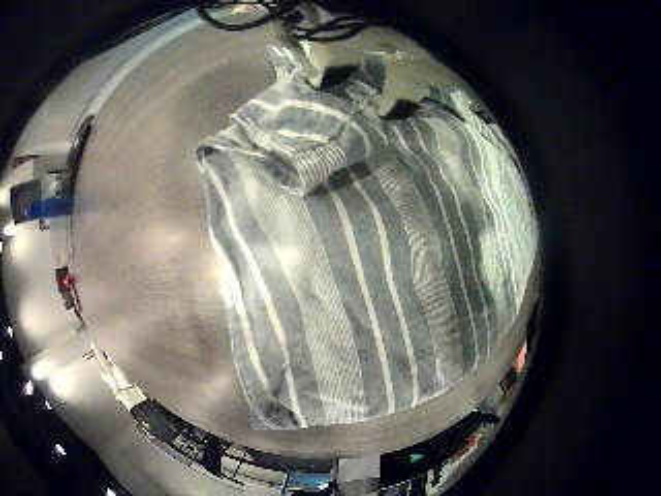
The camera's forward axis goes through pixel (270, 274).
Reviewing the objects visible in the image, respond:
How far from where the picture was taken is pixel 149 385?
0.726 ft

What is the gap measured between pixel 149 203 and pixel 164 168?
0.03 meters

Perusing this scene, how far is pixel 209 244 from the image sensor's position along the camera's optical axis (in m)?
0.10

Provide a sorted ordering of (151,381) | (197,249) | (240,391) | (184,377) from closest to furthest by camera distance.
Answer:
1. (197,249)
2. (240,391)
3. (184,377)
4. (151,381)

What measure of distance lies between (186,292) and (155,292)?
46 millimetres

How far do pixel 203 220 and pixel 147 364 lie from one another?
257 millimetres

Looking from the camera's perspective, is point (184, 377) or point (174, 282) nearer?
point (174, 282)

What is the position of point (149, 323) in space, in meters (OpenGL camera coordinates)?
(-0.138, -0.056, -0.147)

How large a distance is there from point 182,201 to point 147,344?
0.19m

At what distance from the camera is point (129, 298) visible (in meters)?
0.15

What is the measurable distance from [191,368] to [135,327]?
0.11 meters

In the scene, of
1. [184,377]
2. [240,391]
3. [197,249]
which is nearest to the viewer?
[197,249]

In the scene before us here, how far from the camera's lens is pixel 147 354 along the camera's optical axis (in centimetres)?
17.4

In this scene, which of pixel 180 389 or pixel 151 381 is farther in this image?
pixel 151 381

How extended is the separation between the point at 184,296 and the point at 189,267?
26 mm

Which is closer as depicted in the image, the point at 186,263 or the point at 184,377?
the point at 186,263

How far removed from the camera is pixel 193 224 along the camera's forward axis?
0.10 meters

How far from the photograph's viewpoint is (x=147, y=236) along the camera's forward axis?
117 millimetres

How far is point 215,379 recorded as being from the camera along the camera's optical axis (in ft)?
0.43

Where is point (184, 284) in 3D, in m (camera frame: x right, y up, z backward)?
(-0.066, -0.007, -0.113)

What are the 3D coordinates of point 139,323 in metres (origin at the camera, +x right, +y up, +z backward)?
(-0.168, -0.063, -0.158)

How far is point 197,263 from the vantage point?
0.10m

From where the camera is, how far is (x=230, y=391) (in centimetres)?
13.1
